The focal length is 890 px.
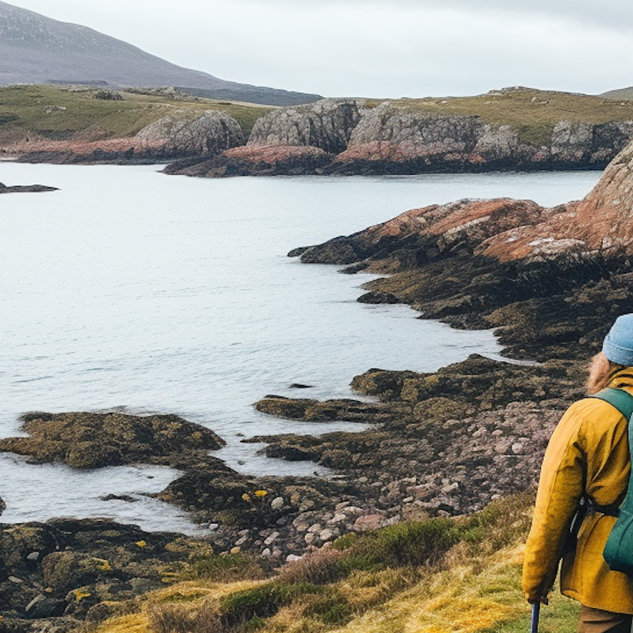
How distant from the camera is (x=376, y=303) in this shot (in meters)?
52.0

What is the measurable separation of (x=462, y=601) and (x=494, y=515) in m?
4.34

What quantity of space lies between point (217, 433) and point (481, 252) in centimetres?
2860

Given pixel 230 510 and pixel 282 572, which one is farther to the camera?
pixel 230 510

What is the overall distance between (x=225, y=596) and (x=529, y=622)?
5484mm

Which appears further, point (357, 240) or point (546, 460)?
point (357, 240)

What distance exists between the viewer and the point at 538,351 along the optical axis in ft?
120

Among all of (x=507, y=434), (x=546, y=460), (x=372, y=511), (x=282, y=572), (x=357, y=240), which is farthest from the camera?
(x=357, y=240)

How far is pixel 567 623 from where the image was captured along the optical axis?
31.5 ft

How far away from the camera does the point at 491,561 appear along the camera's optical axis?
40.6ft

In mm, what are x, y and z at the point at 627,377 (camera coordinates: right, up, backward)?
(1930, -380, -5470)

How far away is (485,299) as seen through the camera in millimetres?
47000

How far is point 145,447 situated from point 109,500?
417cm

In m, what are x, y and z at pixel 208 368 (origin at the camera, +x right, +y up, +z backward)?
(-4.67, -2.27, -38.75)

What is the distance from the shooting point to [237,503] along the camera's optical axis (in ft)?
72.5

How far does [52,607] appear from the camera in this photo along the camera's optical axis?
16584 mm

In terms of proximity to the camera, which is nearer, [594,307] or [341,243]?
[594,307]

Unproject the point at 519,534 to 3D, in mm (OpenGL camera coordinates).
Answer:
(3096, -3317, -13196)

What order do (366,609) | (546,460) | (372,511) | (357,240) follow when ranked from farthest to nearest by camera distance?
1. (357,240)
2. (372,511)
3. (366,609)
4. (546,460)

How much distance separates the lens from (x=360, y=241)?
70285 mm

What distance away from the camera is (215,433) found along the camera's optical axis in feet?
94.1

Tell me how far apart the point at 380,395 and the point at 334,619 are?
812 inches

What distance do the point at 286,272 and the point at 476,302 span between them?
21.9 metres
